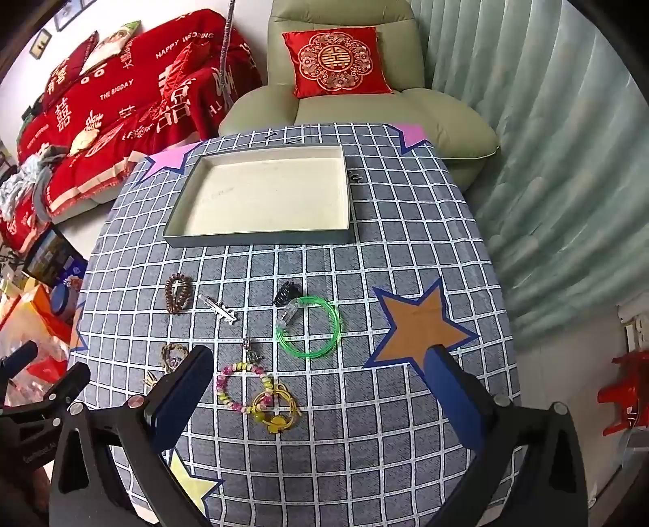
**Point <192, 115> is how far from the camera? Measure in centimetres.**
Approx. 72.8 cm.

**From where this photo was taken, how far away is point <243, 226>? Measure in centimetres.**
Approx. 37.6 cm.

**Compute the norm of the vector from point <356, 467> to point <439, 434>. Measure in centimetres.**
Approx. 10.9 cm.

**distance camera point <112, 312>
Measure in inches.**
Approx. 12.5 in.

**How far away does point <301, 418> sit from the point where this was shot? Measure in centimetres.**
Approx. 25.6 cm.

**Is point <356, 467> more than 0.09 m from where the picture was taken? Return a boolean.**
True

